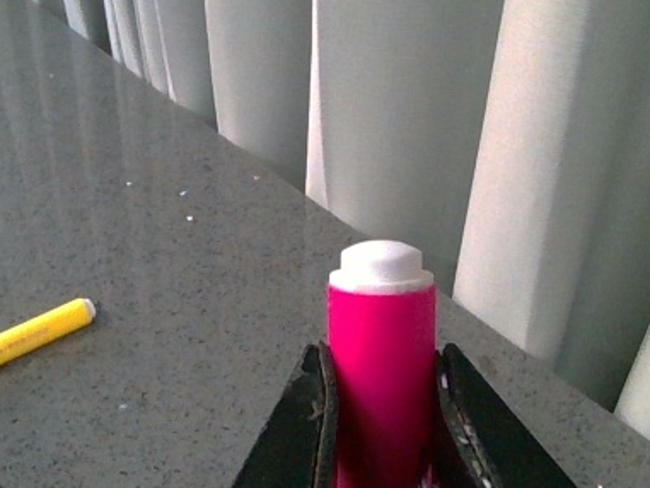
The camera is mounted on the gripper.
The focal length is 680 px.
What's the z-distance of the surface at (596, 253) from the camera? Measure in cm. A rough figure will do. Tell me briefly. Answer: The camera is separated from the surface at (596, 253) by 38cm.
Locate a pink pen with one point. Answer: (381, 447)
